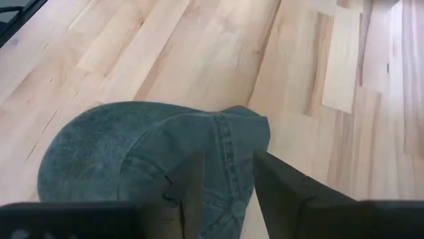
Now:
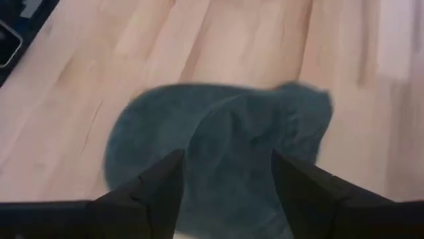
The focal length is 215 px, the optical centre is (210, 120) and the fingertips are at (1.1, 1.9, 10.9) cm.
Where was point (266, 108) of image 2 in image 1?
[202, 129]
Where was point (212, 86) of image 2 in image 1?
[162, 105]
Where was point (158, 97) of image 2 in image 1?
[105, 113]
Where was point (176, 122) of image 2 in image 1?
[116, 137]
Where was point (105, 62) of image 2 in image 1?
[64, 77]
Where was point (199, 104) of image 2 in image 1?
[143, 122]
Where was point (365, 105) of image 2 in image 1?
[308, 134]
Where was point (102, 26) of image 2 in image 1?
[68, 43]
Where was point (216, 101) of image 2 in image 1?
[160, 120]
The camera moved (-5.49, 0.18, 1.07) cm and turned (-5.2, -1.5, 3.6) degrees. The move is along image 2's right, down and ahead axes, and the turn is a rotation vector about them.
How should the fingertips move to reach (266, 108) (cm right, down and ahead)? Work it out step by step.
In image 1: (202, 129)
Lens distortion: small
Without the rotation = (202, 129) rotated by (5.2, 1.5, -3.6) degrees = (208, 110)
Parallax in x = 208 - 266 = -58 px
Pixels from centre = 208 - 210 = -2 px
Depth = (focal length * move right - pixels from centre * move ahead) / parallax = (215 * (-5.49) - (-2) * 1.07) / (-58) = (-1180.35 - (-2.14)) / (-58) = -1178.21 / (-58) = 20.3 cm
Right of the camera = (x - centre x) * depth / focal length = (266 - 210) * 20.3 / 215 = 5.3 cm
Down from the camera = (y - centre y) * depth / focal length = (108 - 120) * 20.3 / 215 = -1.1 cm
From the fingertips = (right, down, depth) - fingertips = (5.3, -1.1, 20.3) - (1.1, 1.9, 10.9) = (4.2, -3.0, 9.4) cm
If I closed now, would that point be between the fingertips? no
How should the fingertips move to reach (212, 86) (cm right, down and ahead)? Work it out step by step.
In image 1: (162, 105)
Lens distortion: small
Without the rotation = (162, 105) rotated by (5.2, 1.5, -3.6) degrees = (166, 88)
Parallax in x = 166 - 212 = -46 px
Pixels from centre = 166 - 210 = -44 px
Depth = (focal length * move right - pixels from centre * move ahead) / parallax = (215 * (-5.49) - (-44) * 1.07) / (-46) = (-1180.35 - (-47.08)) / (-46) = -1133.27 / (-46) = 24.6 cm
Right of the camera = (x - centre x) * depth / focal length = (212 - 210) * 24.6 / 215 = 0.2 cm
Down from the camera = (y - centre y) * depth / focal length = (86 - 120) * 24.6 / 215 = -3.9 cm
From the fingertips = (right, down, depth) - fingertips = (0.2, -3.9, 24.6) - (1.1, 1.9, 10.9) = (-0.9, -5.8, 13.7) cm
If I closed now, would that point be between the fingertips? no
